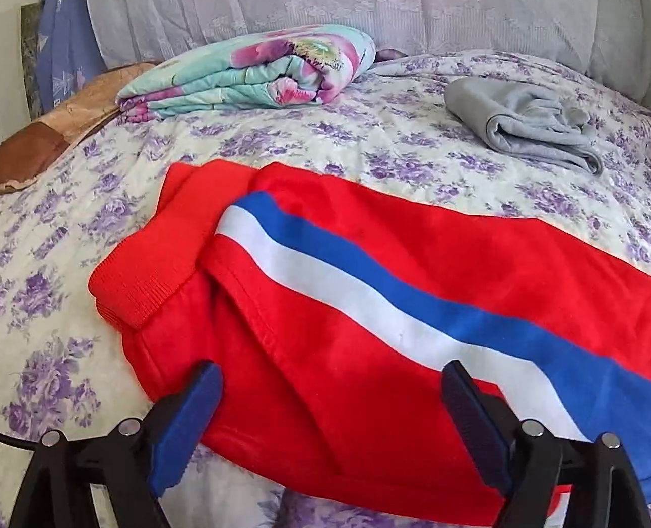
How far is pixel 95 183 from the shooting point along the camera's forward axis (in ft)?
0.889

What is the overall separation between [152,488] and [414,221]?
16.8 centimetres

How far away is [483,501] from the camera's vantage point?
7.4cm

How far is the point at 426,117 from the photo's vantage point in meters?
0.407

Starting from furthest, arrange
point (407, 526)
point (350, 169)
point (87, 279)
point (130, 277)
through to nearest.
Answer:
point (350, 169)
point (87, 279)
point (130, 277)
point (407, 526)

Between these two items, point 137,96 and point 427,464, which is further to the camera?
point 137,96

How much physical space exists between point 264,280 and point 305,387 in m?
0.046

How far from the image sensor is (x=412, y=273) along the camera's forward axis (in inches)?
5.95

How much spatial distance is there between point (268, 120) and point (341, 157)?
137mm

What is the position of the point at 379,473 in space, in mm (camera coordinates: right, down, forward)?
(18, 71, 87)

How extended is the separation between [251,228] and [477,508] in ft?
0.475

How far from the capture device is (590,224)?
21.7 centimetres

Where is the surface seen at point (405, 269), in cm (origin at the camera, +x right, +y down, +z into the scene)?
(4.0, 0.2, 15.2)

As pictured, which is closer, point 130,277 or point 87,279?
point 130,277

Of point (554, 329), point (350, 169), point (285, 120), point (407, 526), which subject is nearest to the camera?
point (407, 526)

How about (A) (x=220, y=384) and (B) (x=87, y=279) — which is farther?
(B) (x=87, y=279)

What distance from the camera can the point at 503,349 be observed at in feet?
0.395

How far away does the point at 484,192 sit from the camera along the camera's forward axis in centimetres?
25.0

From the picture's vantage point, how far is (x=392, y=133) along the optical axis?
13.57 inches

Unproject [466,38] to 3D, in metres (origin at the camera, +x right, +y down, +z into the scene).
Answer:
(0.343, -0.571, 0.559)

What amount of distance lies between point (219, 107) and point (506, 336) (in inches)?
19.65

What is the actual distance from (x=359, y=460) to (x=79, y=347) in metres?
0.140

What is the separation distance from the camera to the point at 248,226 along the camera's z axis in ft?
0.429
